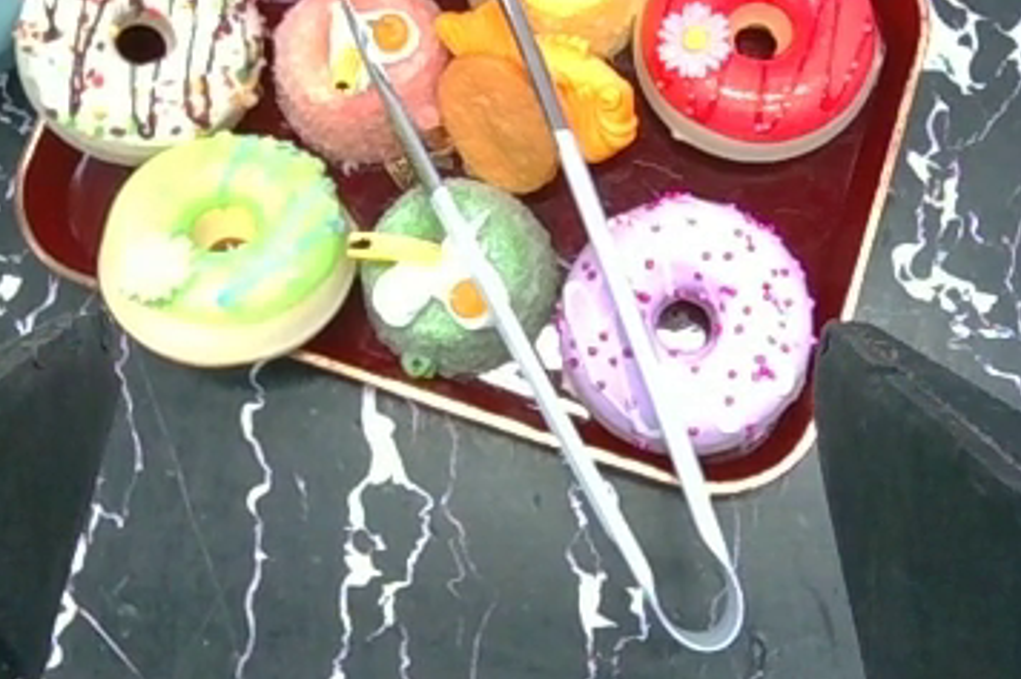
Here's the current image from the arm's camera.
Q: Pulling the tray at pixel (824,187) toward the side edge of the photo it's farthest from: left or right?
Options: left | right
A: left
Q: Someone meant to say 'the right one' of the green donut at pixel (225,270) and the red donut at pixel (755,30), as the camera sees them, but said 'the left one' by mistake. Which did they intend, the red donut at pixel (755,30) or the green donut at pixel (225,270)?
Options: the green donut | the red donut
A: the red donut
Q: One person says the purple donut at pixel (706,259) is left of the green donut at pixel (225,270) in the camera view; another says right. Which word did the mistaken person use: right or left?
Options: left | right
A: left
